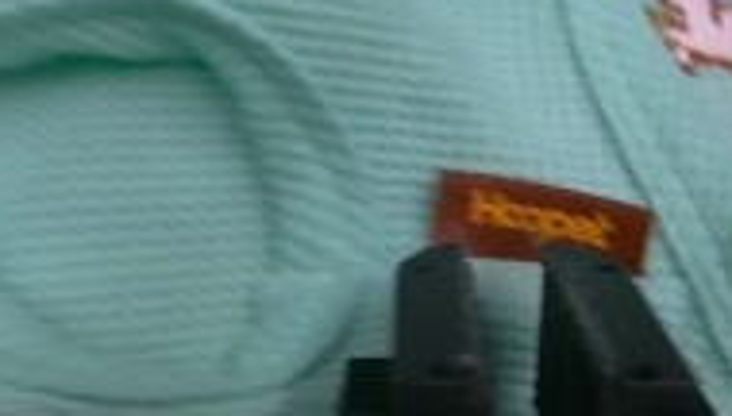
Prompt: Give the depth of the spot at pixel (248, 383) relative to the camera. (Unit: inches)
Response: 3.9

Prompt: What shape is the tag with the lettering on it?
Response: Rectangular

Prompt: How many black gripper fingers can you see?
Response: Two

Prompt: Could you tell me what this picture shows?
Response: It's a blurry close-up of mint-green textured fabric with a small brown tag sewn on it, and two dark gripper fingers reaching in from the bottom.

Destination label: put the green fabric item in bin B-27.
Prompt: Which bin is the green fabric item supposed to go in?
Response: It should go in bin B-27.

